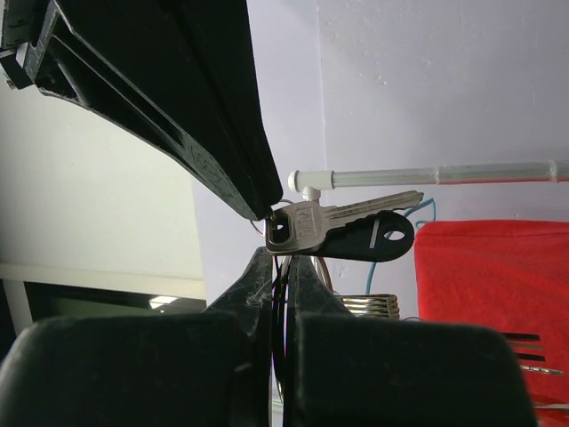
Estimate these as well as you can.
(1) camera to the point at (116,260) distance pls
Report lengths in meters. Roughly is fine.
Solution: 1.13
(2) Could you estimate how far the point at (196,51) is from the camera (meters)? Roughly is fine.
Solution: 0.10
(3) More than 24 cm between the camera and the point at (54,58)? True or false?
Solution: false
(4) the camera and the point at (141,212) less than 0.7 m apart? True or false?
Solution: false
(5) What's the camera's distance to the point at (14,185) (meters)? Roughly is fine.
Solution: 1.22
